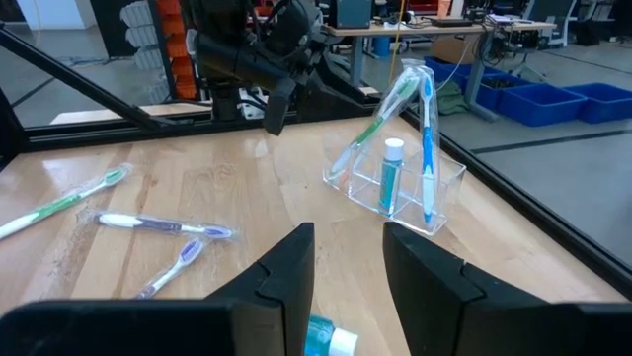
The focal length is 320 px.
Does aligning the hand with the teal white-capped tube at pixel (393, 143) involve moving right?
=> Yes
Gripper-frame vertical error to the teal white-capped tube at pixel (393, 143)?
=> Down 0.039 metres
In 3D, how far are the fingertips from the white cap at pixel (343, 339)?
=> Around 0.188 metres
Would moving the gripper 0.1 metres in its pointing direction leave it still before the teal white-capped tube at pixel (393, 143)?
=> Yes
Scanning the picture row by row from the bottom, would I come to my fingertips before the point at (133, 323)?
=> No
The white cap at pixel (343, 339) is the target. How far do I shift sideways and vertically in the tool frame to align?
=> Right 0.011 metres; down 0.158 metres
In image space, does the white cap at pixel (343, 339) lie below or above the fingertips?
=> Below
